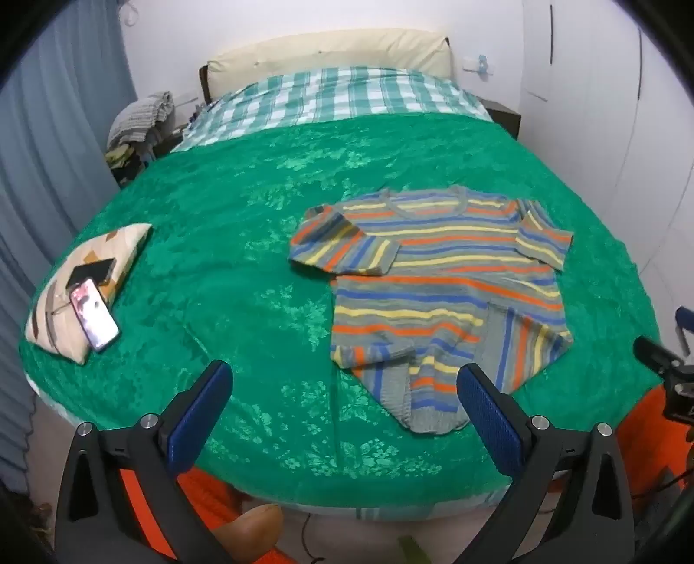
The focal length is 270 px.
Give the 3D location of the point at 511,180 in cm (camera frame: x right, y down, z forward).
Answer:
(43.0, -27.7, 55.1)

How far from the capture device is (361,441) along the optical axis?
25.2 cm

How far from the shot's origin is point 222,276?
1.373ft

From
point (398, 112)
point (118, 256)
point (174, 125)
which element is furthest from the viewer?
point (174, 125)

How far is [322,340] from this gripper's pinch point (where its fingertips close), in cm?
20.4

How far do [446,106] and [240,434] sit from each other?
60.83 inches

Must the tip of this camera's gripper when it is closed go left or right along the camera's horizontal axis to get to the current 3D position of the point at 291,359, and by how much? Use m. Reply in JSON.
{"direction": "left", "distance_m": 0.063}

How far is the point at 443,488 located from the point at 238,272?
1.392ft

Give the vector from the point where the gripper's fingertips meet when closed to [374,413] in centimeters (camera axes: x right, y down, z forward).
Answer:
(3.5, 10.1, 13.9)

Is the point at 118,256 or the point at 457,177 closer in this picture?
the point at 118,256

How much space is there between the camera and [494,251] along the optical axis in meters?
0.40

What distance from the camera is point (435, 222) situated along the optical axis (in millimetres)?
461

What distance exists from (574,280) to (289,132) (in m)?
1.06

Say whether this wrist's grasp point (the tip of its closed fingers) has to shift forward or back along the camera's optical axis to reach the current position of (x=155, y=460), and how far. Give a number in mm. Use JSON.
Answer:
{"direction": "back", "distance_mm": 81}

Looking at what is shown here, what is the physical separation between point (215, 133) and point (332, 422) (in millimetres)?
1559

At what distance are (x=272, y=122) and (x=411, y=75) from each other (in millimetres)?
902

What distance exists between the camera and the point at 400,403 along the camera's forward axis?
10.40 inches

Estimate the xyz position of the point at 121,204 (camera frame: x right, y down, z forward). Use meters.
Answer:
(-0.858, -0.324, 0.736)

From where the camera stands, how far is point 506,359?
0.28 metres

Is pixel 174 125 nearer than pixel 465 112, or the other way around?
pixel 465 112

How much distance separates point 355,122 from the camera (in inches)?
36.90

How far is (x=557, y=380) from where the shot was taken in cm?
25.9

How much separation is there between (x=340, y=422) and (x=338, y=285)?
0.19m

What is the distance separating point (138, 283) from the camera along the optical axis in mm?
440

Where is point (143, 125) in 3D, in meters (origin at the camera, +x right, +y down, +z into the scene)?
(-1.523, -1.244, 1.329)

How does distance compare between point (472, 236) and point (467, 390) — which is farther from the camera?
point (472, 236)

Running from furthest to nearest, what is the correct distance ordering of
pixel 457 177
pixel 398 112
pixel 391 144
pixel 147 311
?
1. pixel 398 112
2. pixel 391 144
3. pixel 457 177
4. pixel 147 311
